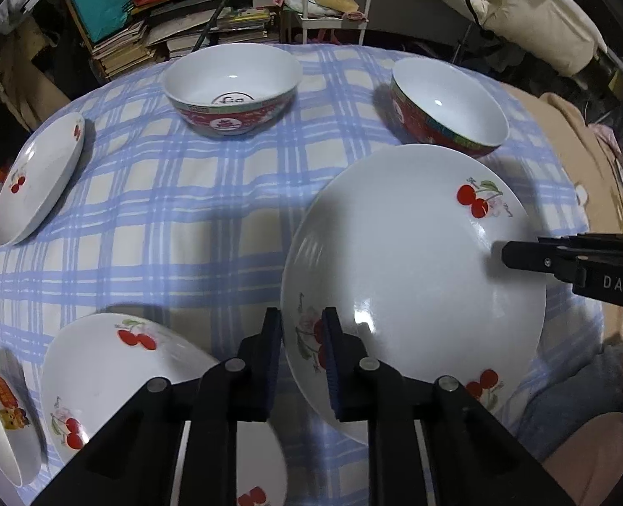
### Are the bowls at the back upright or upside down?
They are upright.

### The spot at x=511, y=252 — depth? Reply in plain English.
The estimated depth of the spot at x=511, y=252 from the camera is 0.139 m.

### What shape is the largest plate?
Round.

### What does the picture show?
White plates and bowls sit on a blue and white checked tablecloth, with black gripper jaws reaching in over them.

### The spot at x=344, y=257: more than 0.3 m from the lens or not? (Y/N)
N

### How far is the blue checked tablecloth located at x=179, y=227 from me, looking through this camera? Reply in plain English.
The camera is separated from the blue checked tablecloth located at x=179, y=227 by 0.159 m.

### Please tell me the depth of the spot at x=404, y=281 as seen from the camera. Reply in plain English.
The camera's distance to the spot at x=404, y=281 comes out to 0.155 m.

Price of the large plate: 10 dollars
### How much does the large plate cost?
The large plate costs 10 dollars.

